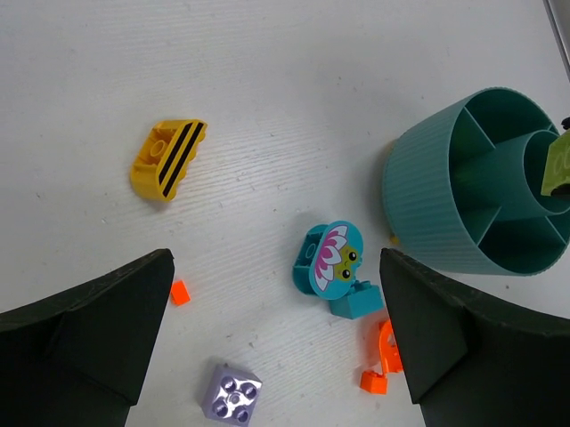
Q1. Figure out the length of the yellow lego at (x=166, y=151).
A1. 5.9 cm

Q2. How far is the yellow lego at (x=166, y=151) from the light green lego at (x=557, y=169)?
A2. 23.1 cm

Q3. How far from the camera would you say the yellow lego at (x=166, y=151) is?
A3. 22.7 cm

